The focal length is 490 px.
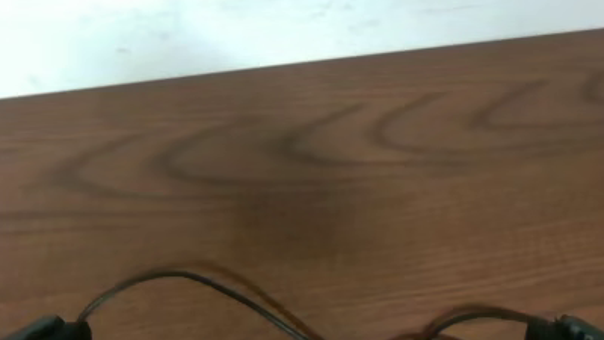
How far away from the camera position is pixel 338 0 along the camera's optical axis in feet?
1.52

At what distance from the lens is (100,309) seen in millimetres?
380

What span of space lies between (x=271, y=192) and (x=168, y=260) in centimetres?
10.4

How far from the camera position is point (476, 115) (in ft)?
1.62

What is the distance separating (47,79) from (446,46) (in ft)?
1.36

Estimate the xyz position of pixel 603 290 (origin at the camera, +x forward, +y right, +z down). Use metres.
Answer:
(0.400, 0.251, 0.100)

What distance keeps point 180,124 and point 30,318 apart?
0.21 m

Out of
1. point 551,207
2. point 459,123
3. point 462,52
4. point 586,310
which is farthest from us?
point 462,52

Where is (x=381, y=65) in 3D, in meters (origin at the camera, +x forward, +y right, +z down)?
(0.525, 0.085, -0.112)

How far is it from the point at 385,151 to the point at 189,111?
7.67 inches

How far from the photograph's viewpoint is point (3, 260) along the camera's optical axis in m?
0.40

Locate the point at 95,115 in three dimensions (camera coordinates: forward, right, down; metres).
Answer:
(0.477, -0.199, -0.053)

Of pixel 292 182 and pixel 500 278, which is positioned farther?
pixel 292 182

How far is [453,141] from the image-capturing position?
18.74 inches

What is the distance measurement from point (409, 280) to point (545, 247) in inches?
4.98

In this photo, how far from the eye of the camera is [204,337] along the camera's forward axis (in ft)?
1.22

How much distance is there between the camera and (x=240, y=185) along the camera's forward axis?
0.44 metres

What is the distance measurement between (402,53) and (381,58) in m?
0.03

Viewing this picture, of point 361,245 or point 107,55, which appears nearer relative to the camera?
point 361,245

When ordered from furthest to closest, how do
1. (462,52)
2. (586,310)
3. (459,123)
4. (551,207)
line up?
(462,52) → (459,123) → (551,207) → (586,310)

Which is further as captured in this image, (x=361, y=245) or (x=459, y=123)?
(x=459, y=123)

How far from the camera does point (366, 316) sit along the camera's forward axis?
0.38m

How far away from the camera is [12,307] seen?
0.38 meters
